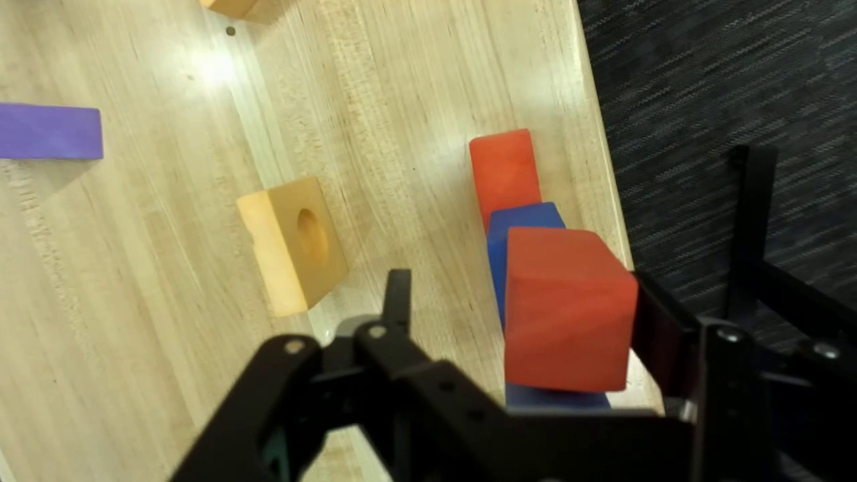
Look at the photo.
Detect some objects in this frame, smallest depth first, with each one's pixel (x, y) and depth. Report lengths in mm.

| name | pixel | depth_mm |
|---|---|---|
| red block | [570, 304] | 147 |
| blue block | [543, 215] | 240 |
| red block | [505, 175] | 285 |
| yellow wooden block | [300, 258] | 293 |
| purple block | [27, 131] | 341 |

